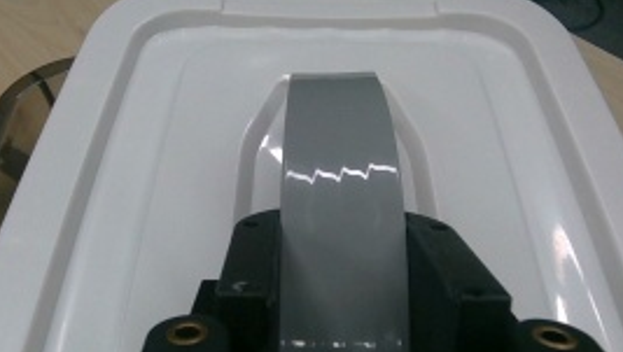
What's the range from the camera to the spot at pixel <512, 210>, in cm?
16.6

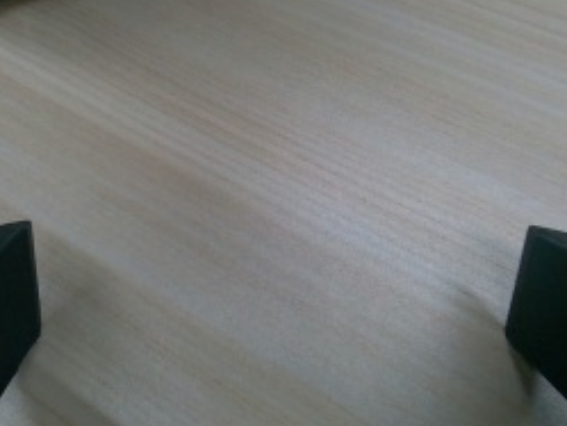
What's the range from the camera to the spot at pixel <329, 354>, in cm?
9.8

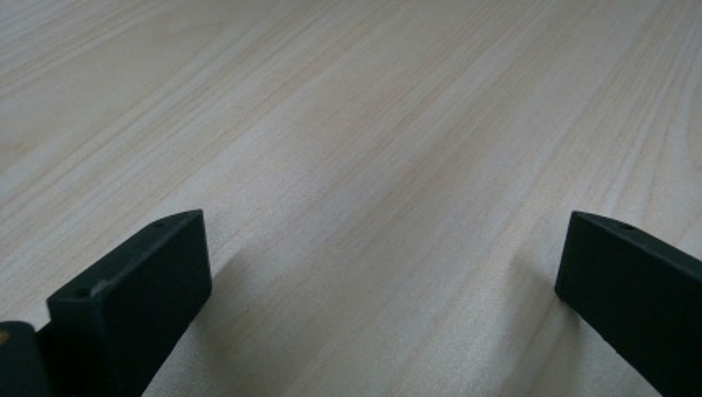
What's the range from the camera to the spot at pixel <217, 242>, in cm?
10.3

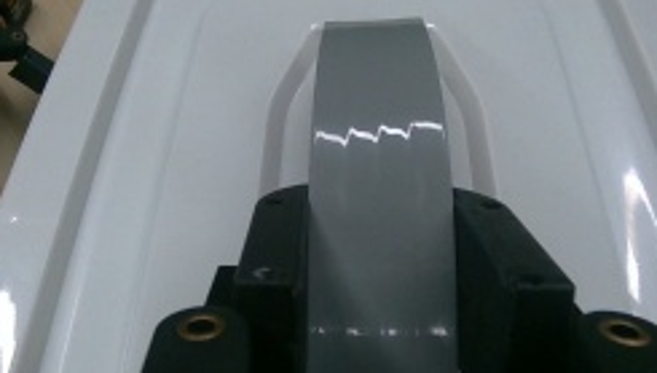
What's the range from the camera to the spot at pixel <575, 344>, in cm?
7.0

